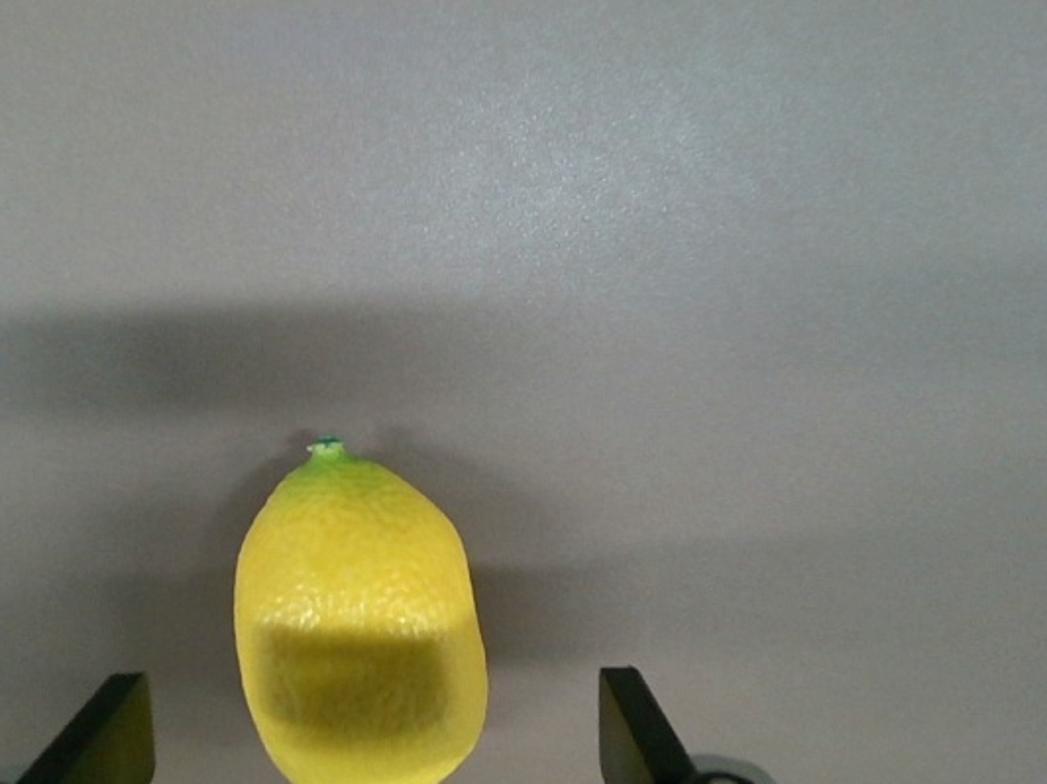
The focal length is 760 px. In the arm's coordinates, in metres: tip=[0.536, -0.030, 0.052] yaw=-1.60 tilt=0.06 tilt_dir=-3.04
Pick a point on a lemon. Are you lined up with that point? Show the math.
Lemon: pixel (358, 645)
Going straight down, the gripper lands at: (377, 675)
Gap right in the image ≈ -0.004 m
Gap up in the image ≈ 0.007 m
Image right, in the arm's axes = (cos(yaw), sin(yaw)) = (cos(-1.60), sin(-1.60)) = (-0.029, -1.000)
Image up, in the arm's axes = (-sin(yaw), cos(yaw)) = (1.000, -0.029)
Move = gap right × image right + gap up × image up = -0.004 × (-0.029, -1.000) + 0.007 × (1.000, -0.029) = (0.007, 0.004) m
New position = tip + move = (0.536, -0.030) + (0.007, 0.004) = (0.543, -0.026) m
Distance to move = √(0.007² + 0.004²) = 0.008 m
Lined up (within 0.02 m)? 0.008 < 0.02, so yes
